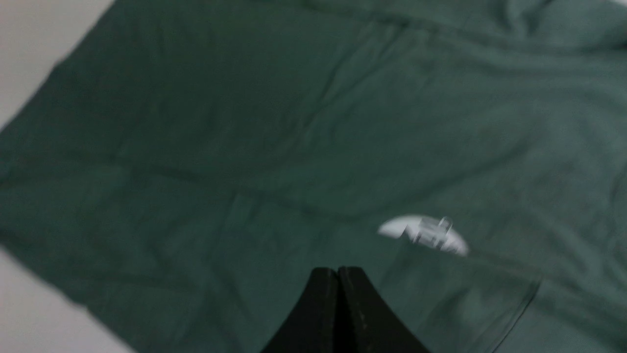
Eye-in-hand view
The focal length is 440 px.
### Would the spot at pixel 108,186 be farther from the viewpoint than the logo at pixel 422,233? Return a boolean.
True

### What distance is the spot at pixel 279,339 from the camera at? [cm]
8 cm

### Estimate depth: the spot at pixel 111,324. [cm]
38 cm

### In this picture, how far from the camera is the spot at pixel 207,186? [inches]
16 in

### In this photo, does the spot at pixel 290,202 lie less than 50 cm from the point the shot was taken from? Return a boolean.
True

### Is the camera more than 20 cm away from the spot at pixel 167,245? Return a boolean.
True

